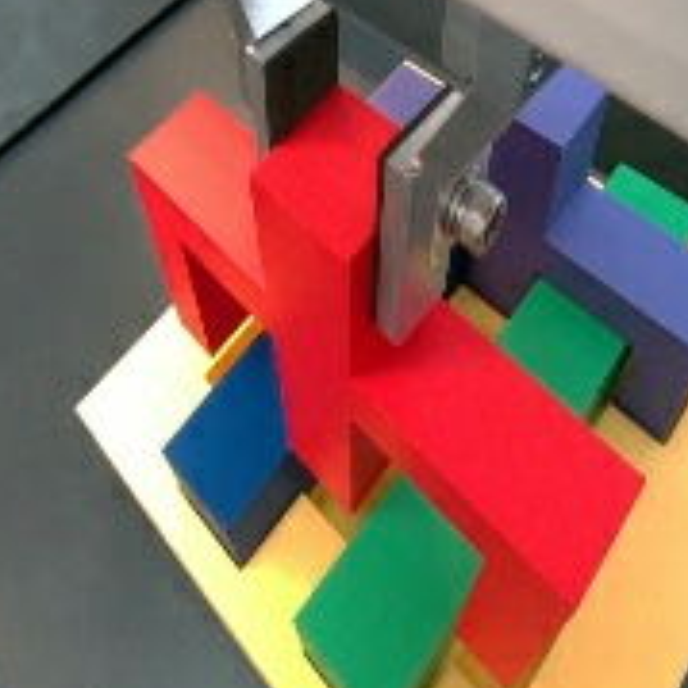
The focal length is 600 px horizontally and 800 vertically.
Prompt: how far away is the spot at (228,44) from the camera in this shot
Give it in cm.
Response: 45.6 cm

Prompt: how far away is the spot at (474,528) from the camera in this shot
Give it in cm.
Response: 14.5 cm

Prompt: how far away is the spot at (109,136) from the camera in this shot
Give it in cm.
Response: 42.1 cm

